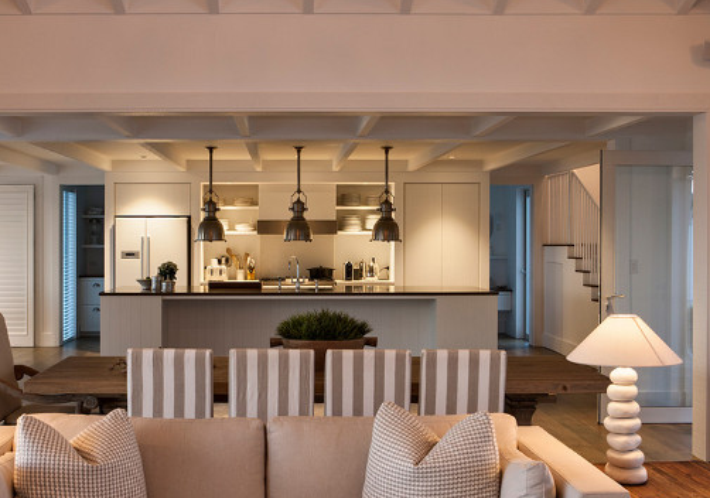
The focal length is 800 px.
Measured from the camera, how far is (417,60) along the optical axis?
206 inches

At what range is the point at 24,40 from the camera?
509 cm

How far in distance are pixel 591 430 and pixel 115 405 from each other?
371cm

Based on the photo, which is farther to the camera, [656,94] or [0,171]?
[0,171]

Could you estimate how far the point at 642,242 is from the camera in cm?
655

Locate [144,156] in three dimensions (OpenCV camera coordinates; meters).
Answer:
(-2.55, -1.12, 9.63)

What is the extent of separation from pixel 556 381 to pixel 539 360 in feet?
2.28

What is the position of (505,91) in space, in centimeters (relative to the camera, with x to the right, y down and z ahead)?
(98, -103, 527)

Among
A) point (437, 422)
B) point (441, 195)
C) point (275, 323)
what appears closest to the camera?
point (437, 422)

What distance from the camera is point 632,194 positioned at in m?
6.52

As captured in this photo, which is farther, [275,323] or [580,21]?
[275,323]

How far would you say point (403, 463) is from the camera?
271cm

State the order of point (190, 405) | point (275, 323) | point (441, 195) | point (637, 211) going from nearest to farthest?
point (190, 405) < point (637, 211) < point (275, 323) < point (441, 195)

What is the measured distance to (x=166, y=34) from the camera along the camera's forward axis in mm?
5141

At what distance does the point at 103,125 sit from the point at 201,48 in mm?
2184

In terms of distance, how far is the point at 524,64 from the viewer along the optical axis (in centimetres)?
528

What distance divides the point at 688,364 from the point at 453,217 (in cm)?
426

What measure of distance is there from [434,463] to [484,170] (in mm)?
8022

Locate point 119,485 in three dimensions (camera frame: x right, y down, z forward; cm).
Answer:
(-79, 80, 267)

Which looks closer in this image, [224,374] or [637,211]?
[224,374]

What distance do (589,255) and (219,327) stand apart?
14.0ft

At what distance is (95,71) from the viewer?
513cm

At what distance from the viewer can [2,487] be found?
8.32 ft
